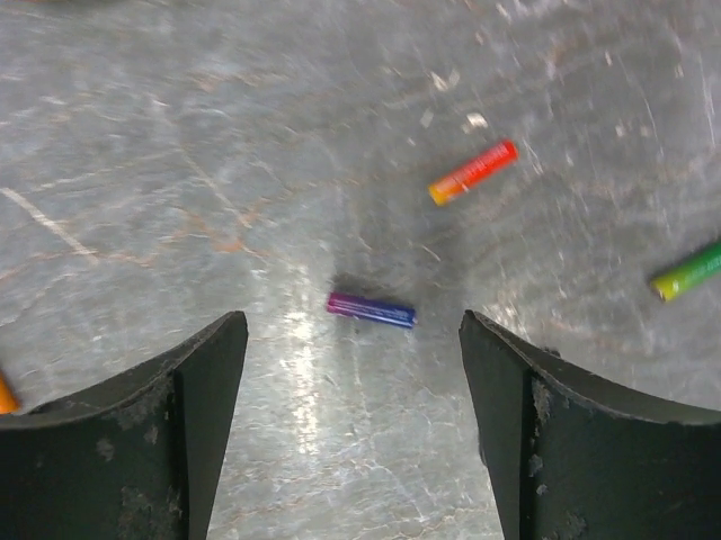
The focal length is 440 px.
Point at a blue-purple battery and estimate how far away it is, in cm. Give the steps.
Position in the image: (371, 309)
Edges: (328, 300), (415, 318)
Span in the image = sqrt((415 - 328)**2 + (318 - 300)**2) = 89 px
Real span ~ 4.3 cm
Depth = focal length * real span / span in the image = 440 * 4.3 / 89 = 21.3 cm
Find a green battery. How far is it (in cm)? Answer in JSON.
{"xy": [690, 271], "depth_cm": 19.0}
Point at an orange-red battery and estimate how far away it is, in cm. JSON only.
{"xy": [473, 171], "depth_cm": 19.9}
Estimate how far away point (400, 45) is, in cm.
20.8
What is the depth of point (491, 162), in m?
0.20
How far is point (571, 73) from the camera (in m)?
0.20
